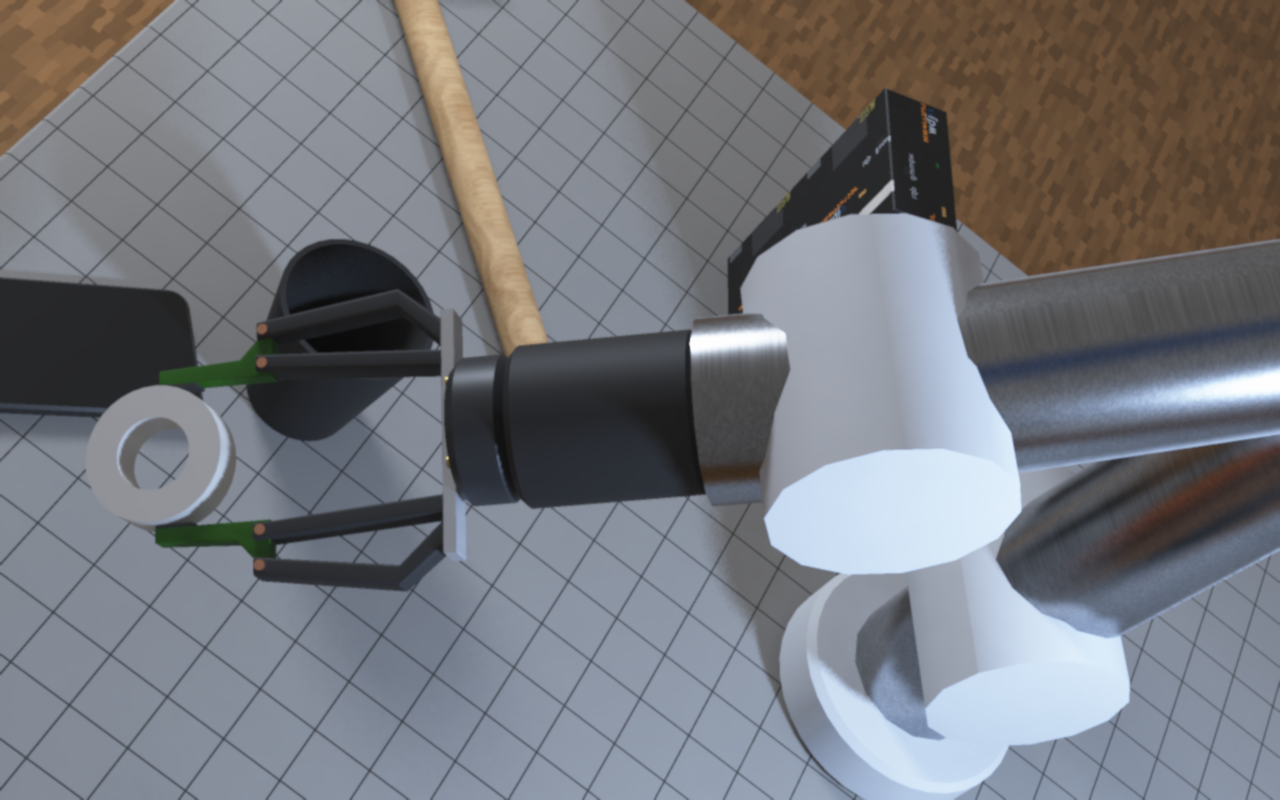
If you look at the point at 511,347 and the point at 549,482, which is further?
the point at 511,347

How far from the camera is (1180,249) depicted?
109.38 inches

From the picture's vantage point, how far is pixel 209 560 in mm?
1004

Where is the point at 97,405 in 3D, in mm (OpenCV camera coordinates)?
(-257, 3, 1007)

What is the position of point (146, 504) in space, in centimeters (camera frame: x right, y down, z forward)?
(-20.6, 4.4, 88.8)

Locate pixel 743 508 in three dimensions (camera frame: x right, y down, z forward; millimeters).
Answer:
(57, 60, 1180)

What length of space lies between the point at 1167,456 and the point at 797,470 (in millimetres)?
232

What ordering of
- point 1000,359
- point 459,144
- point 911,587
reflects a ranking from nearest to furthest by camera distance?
1. point 1000,359
2. point 911,587
3. point 459,144

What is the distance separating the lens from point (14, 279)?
102.0cm

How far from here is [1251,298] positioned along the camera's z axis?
32.47 inches

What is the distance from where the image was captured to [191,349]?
1.05 meters

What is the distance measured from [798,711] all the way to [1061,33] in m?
1.97

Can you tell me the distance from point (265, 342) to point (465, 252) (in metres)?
0.28

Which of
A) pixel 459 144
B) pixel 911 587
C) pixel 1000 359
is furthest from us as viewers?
pixel 459 144

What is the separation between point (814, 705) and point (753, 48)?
62.17 inches

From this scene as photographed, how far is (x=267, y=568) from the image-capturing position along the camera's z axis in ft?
2.87

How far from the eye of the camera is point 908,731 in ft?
3.63

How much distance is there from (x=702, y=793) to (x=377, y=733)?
17.5cm

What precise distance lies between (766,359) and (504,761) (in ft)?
0.97

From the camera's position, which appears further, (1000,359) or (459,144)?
(459,144)

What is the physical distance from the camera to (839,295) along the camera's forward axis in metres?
0.83

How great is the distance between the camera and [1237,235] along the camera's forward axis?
2.86 meters
